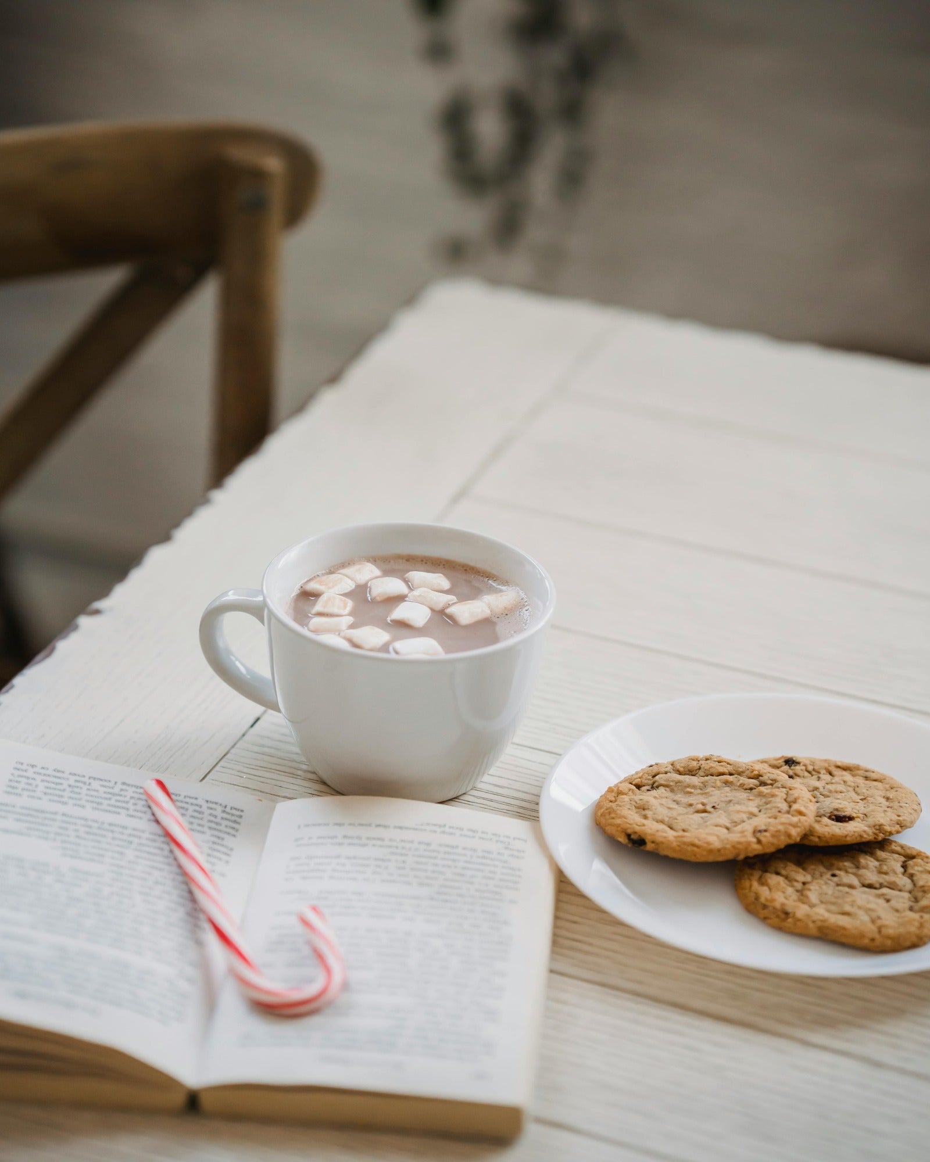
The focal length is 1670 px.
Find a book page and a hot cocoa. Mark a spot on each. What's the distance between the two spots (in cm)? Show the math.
Book page: at (400, 950), depth ≈ 59.4 cm
Hot cocoa: at (409, 606), depth ≈ 67.0 cm
Offset across the image ≈ 12.1 cm
Depth offset = 67.0 - 59.4 = 7.6 cm
Distance = √(offset across the image² + depth offset²) = √(12.1² + 7.6²) = 14.3 cm
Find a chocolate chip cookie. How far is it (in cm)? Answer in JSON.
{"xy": [705, 807], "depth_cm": 64.4}
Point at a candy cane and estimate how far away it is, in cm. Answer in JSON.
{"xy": [232, 932], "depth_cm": 59.0}
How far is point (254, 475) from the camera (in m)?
0.980
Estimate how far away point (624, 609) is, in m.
0.855
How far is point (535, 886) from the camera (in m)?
0.624
